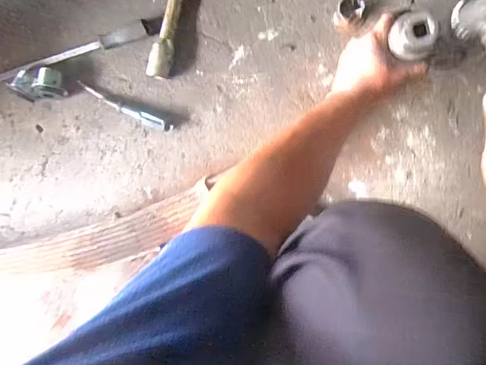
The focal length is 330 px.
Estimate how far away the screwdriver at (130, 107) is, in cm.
61.9
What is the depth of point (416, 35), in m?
0.42
